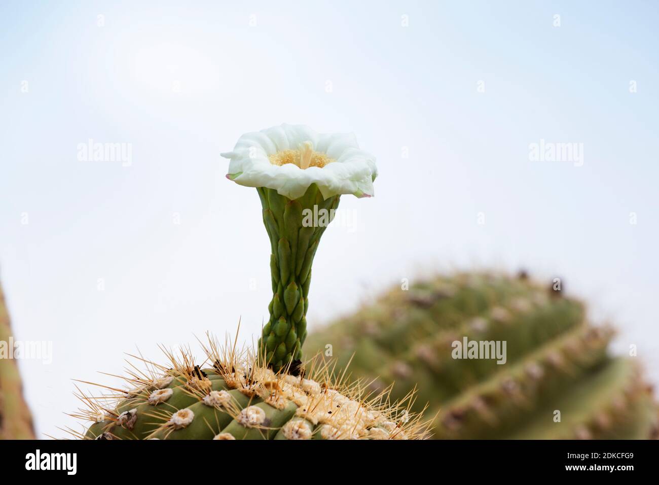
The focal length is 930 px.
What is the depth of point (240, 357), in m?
0.425
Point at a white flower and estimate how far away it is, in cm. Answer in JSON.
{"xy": [302, 162], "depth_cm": 42.0}
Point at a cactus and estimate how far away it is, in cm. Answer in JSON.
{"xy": [277, 354], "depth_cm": 43.0}
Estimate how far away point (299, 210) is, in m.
0.408
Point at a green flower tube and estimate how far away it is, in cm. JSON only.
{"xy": [297, 215], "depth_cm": 40.9}
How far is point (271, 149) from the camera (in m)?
0.430
